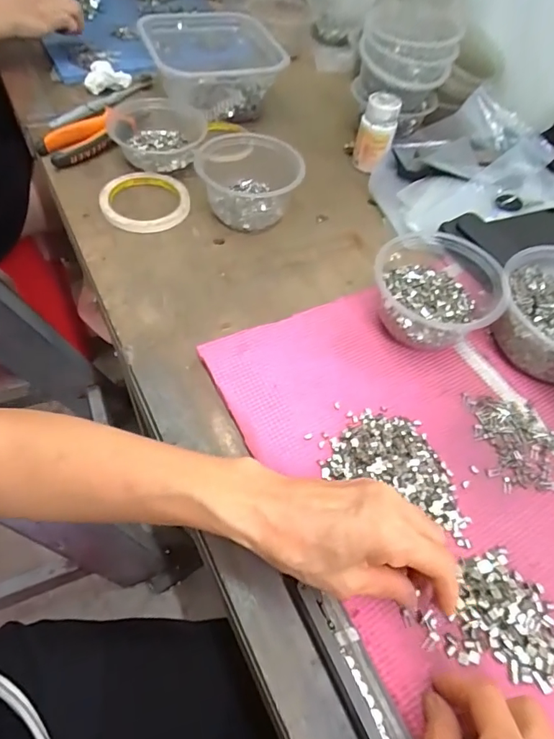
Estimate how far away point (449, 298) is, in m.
0.401
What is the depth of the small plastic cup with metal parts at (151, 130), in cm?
56.9
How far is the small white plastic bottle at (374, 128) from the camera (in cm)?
59.1
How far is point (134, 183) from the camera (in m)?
0.525
